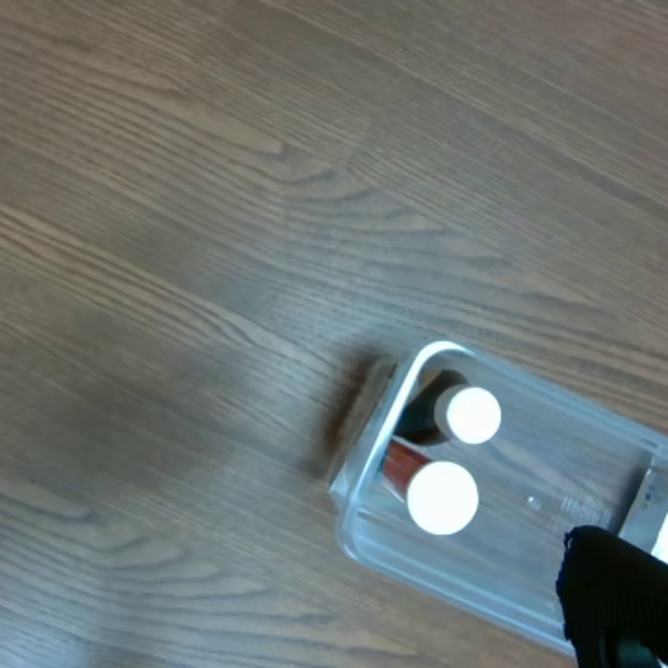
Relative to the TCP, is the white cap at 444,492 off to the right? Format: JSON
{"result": true}
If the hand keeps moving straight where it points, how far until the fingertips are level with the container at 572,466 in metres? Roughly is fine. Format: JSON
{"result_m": 0.28}
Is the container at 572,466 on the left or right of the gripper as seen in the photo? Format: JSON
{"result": "right"}
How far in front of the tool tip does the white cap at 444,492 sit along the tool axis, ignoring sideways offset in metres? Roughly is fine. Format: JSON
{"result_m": 0.15}
